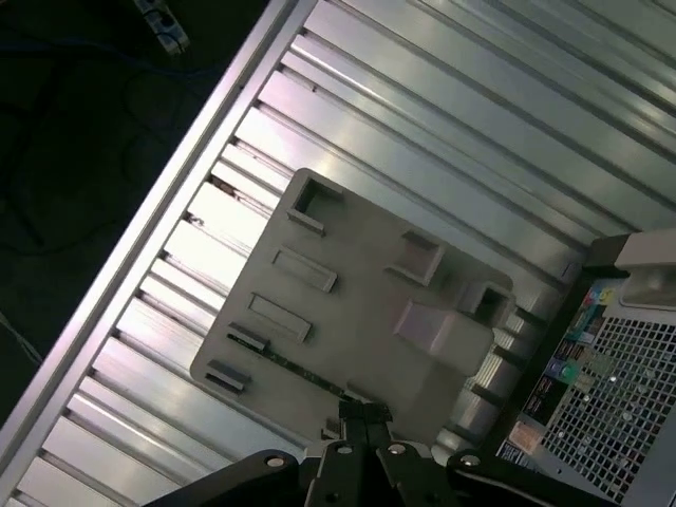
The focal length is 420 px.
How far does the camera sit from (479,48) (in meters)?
0.38

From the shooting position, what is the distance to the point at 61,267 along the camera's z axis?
45.37 inches

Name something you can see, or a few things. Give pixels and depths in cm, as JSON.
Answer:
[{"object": "grey holder tray", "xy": [359, 286], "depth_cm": 36.2}]

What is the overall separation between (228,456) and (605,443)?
286 mm

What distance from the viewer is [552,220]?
37.8cm

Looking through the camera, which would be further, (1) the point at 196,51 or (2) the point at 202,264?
(1) the point at 196,51

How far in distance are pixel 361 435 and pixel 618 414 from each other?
8.71 inches

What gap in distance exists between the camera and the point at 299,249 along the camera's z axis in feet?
1.19

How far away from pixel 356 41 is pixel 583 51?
0.21m

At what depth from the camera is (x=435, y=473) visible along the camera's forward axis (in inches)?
3.93

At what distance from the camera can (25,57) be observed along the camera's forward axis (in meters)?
1.11

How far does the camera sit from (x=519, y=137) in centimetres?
38.0

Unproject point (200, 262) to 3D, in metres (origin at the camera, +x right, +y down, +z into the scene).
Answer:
(-0.120, 0.002, 0.368)

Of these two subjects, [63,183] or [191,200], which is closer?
[191,200]

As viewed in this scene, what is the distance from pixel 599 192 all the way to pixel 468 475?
0.36m

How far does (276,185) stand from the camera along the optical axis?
0.37m

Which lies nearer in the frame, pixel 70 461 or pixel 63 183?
pixel 70 461

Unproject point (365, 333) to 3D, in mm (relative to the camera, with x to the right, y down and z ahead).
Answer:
(26, 63, 361)
